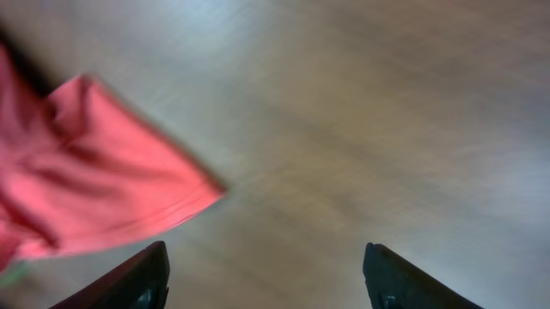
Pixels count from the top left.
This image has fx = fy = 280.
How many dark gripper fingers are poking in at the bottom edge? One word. Two
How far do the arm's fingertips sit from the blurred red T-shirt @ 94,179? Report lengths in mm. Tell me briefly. The gap is 200 mm.
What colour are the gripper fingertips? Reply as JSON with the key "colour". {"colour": "black"}
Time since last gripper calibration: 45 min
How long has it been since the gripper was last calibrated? 45 minutes
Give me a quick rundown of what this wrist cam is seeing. A blurry view of a brownish-grey surface with faint streaks, most of it bare. A piece of reddish fabric lies at the left side, partly out of frame. Dark gripper fingertips show along the bottom edge.
